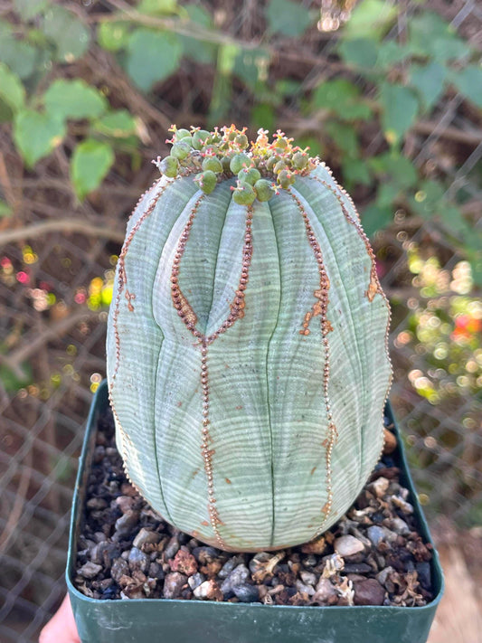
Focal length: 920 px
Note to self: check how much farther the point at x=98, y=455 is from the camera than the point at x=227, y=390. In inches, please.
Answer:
3.5 inches.
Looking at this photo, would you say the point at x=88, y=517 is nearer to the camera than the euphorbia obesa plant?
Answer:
No.
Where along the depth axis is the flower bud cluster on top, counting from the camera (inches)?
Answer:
8.7 inches.
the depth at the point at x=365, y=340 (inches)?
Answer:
9.3 inches.
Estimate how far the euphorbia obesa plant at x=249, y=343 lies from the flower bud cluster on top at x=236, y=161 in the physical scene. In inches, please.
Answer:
1.7 inches.
